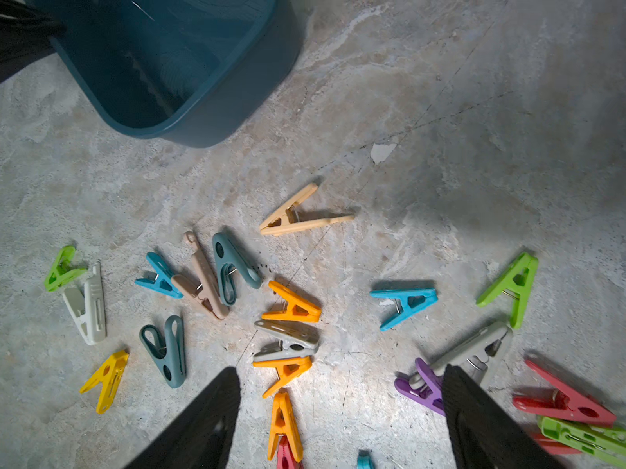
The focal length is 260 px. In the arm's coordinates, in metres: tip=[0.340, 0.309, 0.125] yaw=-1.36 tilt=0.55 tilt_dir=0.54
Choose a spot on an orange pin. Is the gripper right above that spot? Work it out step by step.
Orange pin: pixel (302, 310)
Going straight down, the gripper lands at: (363, 309)
Offset right in the picture ≈ -0.050 m
Offset up in the picture ≈ -0.003 m
Picture right, in the arm's axes = (cos(yaw), sin(yaw)) = (cos(-1.36), sin(-1.36)) = (0.209, -0.978)
Picture up, in the arm's axes = (-sin(yaw), cos(yaw)) = (0.978, 0.209)
Move = offset right × picture right + offset up × picture up = -0.050 × (0.209, -0.978) + (-0.003) × (0.978, 0.209) = (-0.013, 0.048) m
New position = tip + move = (0.340, 0.309) + (-0.013, 0.048) = (0.327, 0.357) m
Length of the move = √((-0.013)² + 0.048²) = 0.050 m
Lined up (within 0.02 m)? 0.050 ≥ 0.02, so no
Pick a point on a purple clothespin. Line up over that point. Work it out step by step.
Purple clothespin: pixel (427, 396)
Going straight down, the gripper lands at: (363, 309)
Offset right in the picture ≈ 0.047 m
Offset up in the picture ≈ -0.054 m
Picture right, in the arm's axes = (cos(yaw), sin(yaw)) = (cos(-1.36), sin(-1.36)) = (0.209, -0.978)
Picture up, in the arm's axes = (-sin(yaw), cos(yaw)) = (0.978, 0.209)
Move = offset right × picture right + offset up × picture up = 0.047 × (0.209, -0.978) + (-0.054) × (0.978, 0.209) = (-0.043, -0.057) m
New position = tip + move = (0.340, 0.309) + (-0.043, -0.057) = (0.297, 0.252) m
Length of the move = √((-0.043)² + (-0.057)²) = 0.071 m
Lined up before moving (within 0.02 m)? 0.071 ≥ 0.02, so no
